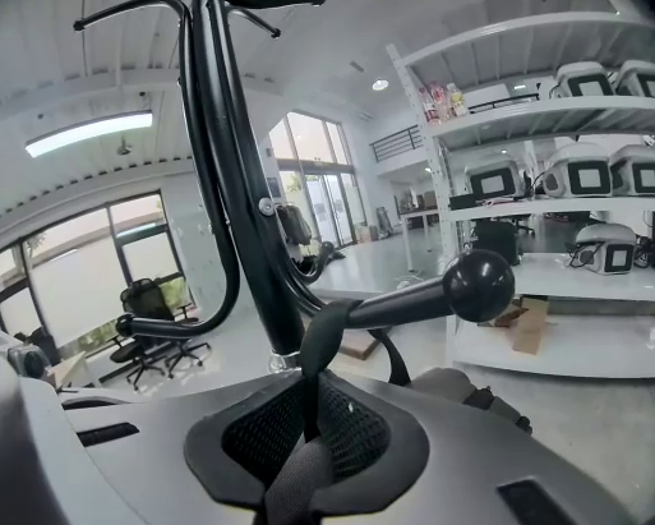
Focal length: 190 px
Depth comparison between pixel 369,357 and pixel 367,213: which is farther?
pixel 367,213
From the camera, how far is pixel 187,359? Report lengths in metres. Number only.
1.95
Depth to pixel 176,285, please. Report lengths in metres. Number only.
2.47
